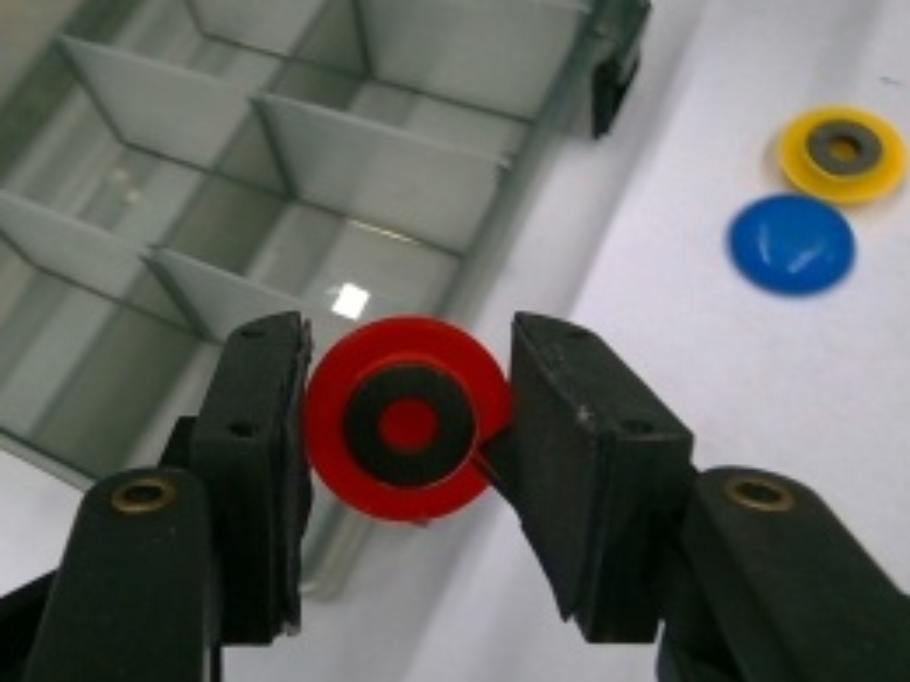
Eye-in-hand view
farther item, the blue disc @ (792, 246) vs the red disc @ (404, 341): the blue disc
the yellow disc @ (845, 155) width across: 2.9 centimeters
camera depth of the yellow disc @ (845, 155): 19.1 centimeters
